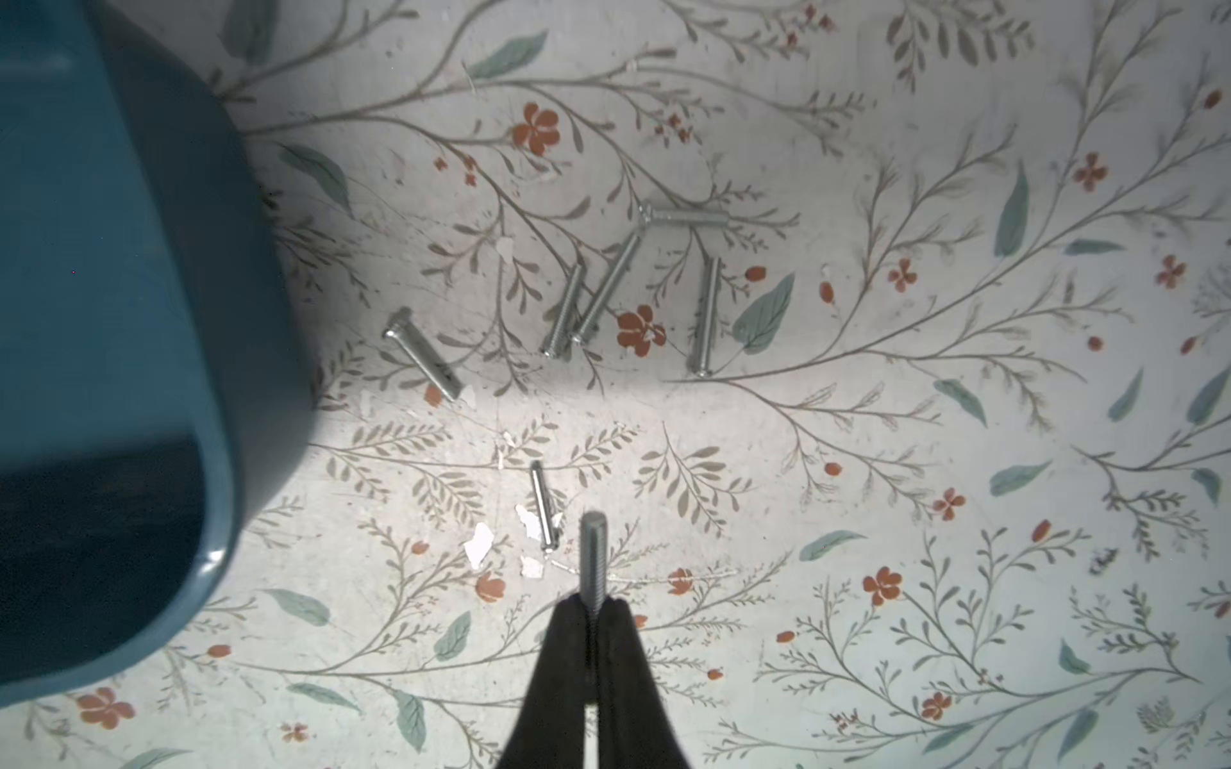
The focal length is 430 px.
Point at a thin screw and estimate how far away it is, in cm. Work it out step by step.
Position in the image: (613, 276)
Edges: (578, 342), (640, 228)
Size in pixels = sqrt((640 - 578)^2 + (342 - 228)^2) = 130 px
Actual size ≈ 4.5 cm
Distance = focal length * actual size / size in pixels = 430 * 4.5 / 130 = 14.9 cm
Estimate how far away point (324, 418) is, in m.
0.16
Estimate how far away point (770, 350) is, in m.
0.18
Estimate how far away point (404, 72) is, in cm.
14.3
